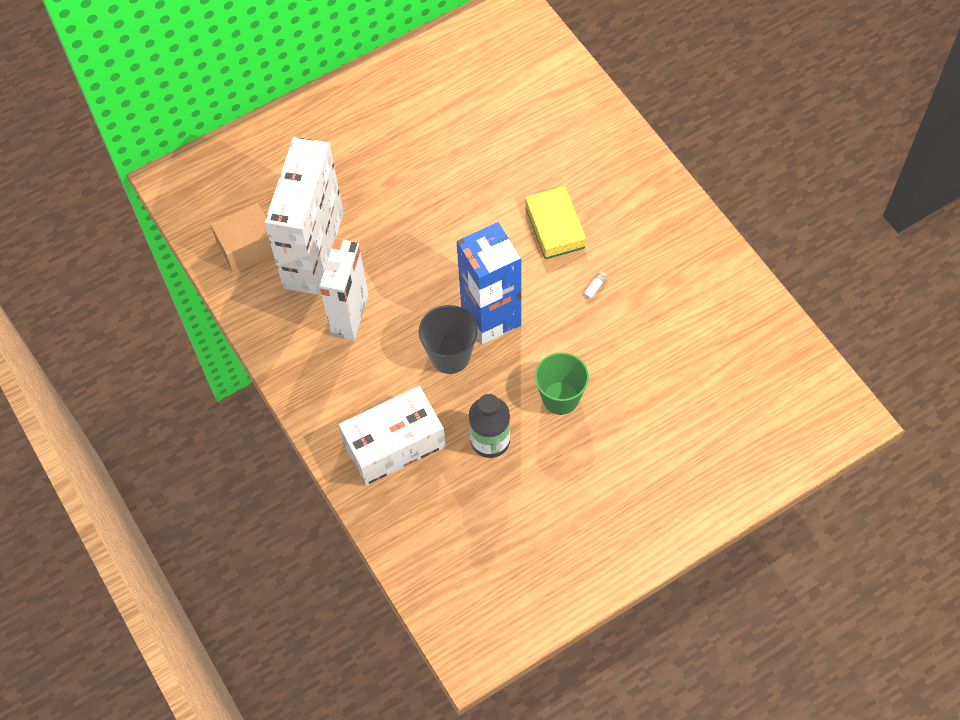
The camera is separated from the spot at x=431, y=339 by 2.25m.
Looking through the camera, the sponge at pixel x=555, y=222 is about 2.34m away.
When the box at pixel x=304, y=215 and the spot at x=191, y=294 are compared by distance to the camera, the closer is the box at pixel x=304, y=215.
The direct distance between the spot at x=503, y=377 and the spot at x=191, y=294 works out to 0.84m.
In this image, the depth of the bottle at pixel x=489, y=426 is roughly 2.11m.
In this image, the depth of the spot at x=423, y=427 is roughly 2.14m.
